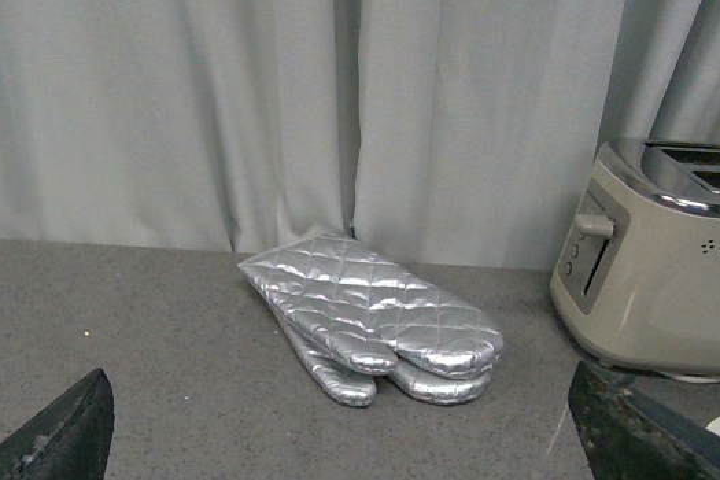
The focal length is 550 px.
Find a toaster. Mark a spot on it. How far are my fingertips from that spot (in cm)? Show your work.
Where the fingertips would meet: at (338, 380), depth ≈ 10.2 cm
Toaster: at (635, 287), depth ≈ 48.4 cm
Ahead = object depth - fingertip depth = 48.4 - 10.2 = 38.2 cm
Right of the fingertips ≈ 30.4 cm
Down from the fingertips ≈ -1.3 cm
Distance = √(ahead² + right² + down²) = √(38.2² + 30.4² + (-1.3)²) = 48.8 cm
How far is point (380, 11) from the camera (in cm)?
52.4
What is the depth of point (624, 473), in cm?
8.4
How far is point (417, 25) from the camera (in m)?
0.530
